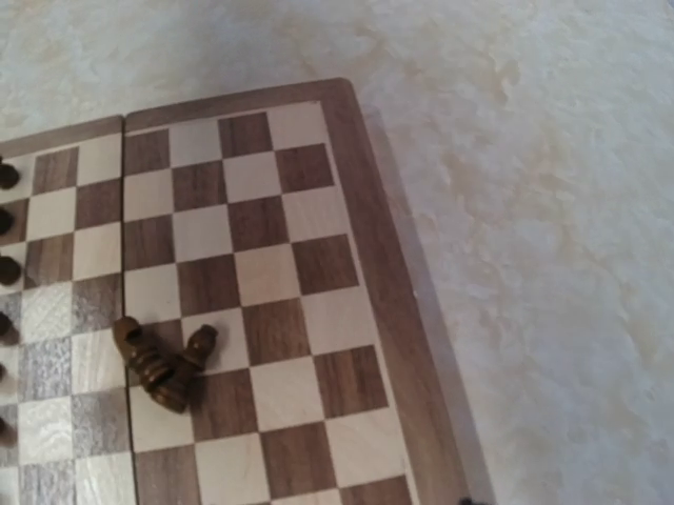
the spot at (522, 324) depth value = 28 centimetres
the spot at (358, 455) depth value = 23 centimetres
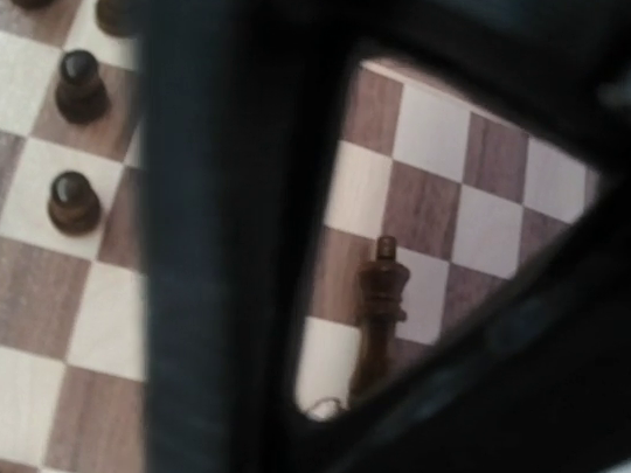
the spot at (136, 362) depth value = 17 centimetres
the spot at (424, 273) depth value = 21 centimetres
